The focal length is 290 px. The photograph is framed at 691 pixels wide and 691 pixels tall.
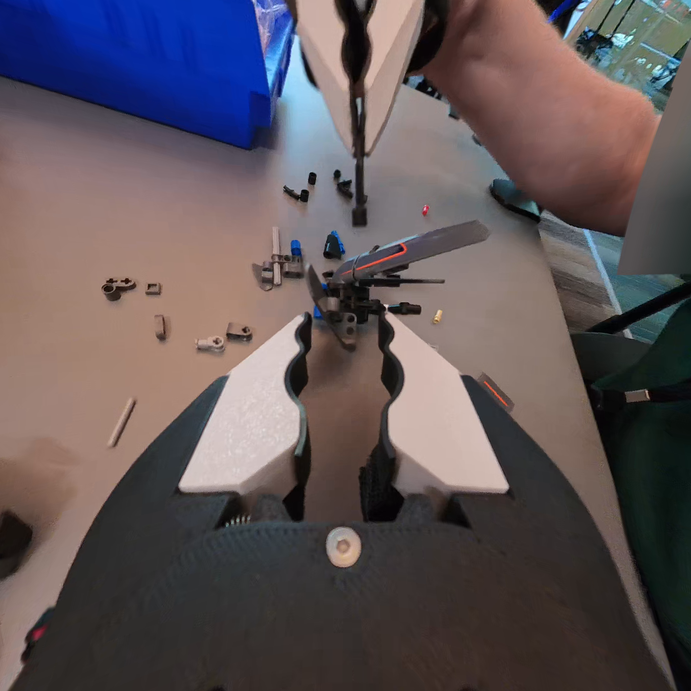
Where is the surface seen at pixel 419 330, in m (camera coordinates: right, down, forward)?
(0.060, -0.012, 0.234)

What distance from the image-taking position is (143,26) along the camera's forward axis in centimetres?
19.3

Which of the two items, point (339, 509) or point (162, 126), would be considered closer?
point (339, 509)

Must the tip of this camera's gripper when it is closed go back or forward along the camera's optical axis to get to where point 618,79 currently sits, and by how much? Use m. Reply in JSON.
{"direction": "forward", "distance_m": 3.003}

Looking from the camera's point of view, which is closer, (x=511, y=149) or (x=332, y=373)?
(x=332, y=373)

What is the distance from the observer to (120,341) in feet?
0.546

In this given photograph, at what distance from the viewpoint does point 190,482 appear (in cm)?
6.3

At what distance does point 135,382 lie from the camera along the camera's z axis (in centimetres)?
15.9

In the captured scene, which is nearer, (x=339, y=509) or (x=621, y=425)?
(x=339, y=509)

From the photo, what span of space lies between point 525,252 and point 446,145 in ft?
0.632

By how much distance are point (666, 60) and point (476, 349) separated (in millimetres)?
5115

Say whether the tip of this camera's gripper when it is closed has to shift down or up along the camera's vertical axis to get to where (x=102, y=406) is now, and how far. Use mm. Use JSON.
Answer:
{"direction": "down", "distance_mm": 47}

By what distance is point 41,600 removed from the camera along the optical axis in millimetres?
114

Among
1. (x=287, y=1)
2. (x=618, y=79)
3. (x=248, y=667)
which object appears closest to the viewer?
(x=248, y=667)

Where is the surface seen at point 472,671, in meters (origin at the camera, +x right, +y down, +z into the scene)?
(0.016, 0.042, 0.037)

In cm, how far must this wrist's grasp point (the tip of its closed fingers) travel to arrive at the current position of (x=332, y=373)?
5.7

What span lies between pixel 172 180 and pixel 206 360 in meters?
0.162

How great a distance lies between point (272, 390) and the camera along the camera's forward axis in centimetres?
8.7

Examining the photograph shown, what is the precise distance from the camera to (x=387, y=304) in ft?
0.778

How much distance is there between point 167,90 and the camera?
22.6 centimetres

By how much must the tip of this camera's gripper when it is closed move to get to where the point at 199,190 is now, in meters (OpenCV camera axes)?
(-0.118, -0.110, 0.084)

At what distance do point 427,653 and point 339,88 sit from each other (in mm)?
190

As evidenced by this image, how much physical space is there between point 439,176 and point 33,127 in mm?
378

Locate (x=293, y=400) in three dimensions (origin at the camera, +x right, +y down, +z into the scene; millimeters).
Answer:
(-15, 16, 84)

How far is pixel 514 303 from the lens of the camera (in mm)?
285

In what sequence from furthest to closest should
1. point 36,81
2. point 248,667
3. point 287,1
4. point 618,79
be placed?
point 618,79 > point 36,81 > point 287,1 > point 248,667

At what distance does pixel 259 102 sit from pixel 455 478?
0.976 feet
